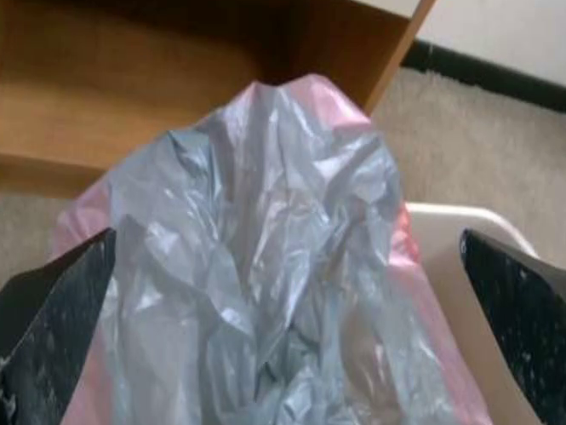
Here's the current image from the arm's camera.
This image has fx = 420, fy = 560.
- Kindly provide the distance between the point at column 97, row 153 and the point at column 374, row 69. (Unit: inches)
- Approximately 11.9 inches
- Pick the nearer of the point at column 97, row 153 and the point at column 512, row 65.
- The point at column 97, row 153
- Now find how far the point at column 512, row 65 is from the point at column 374, row 242. (Unit: inches)
- Approximately 37.4 inches
- What's the depth of the point at column 374, row 242 in this frame (inches)?
- Approximately 8.7 inches
